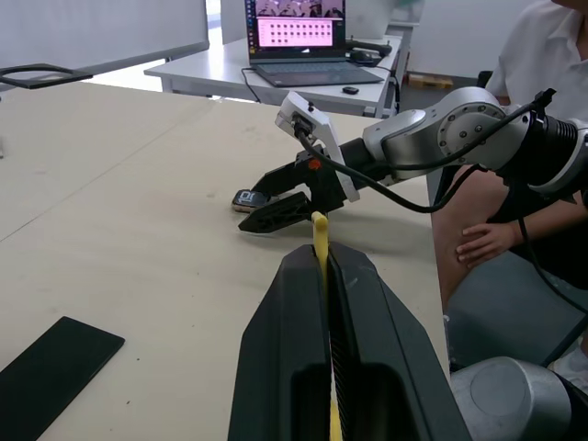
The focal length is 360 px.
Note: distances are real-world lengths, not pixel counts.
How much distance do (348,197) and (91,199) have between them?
11.03 inches

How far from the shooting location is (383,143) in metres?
0.330

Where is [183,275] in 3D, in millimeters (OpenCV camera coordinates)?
(-91, 46, 305)

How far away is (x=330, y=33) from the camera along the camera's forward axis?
122.4 cm

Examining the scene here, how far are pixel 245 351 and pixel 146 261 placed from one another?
0.916 feet

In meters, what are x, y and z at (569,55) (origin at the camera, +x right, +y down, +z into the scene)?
(0.620, -0.365, 0.776)

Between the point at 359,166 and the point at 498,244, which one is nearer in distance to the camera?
the point at 359,166

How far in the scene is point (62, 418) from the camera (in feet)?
0.672

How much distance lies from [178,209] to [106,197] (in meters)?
0.089

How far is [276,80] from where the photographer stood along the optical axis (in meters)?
1.012

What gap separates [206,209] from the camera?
388mm

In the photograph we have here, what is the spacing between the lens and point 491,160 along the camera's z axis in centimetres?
31.1

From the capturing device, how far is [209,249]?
33.3cm

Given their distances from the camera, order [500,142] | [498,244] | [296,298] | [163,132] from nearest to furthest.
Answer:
[296,298] → [500,142] → [163,132] → [498,244]

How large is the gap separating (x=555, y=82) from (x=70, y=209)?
100.7 cm

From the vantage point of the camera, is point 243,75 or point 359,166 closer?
point 359,166

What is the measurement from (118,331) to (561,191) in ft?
1.254

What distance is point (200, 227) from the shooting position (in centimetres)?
36.1

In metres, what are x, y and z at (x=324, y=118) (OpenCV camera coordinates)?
(0.032, -0.093, 0.327)

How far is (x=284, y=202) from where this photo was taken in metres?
0.338

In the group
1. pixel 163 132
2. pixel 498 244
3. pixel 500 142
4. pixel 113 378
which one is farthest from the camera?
pixel 498 244

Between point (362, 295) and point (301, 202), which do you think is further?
point (301, 202)

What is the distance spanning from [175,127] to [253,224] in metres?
0.326
